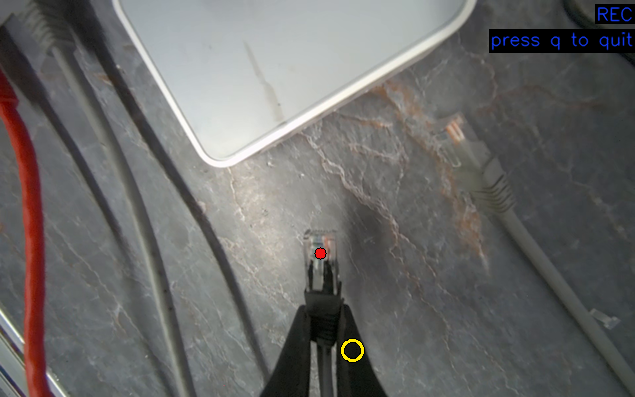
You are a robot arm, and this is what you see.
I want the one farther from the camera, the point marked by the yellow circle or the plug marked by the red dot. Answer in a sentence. Between the plug marked by the red dot and the point marked by the yellow circle, the one that lies farther from the camera is the plug marked by the red dot.
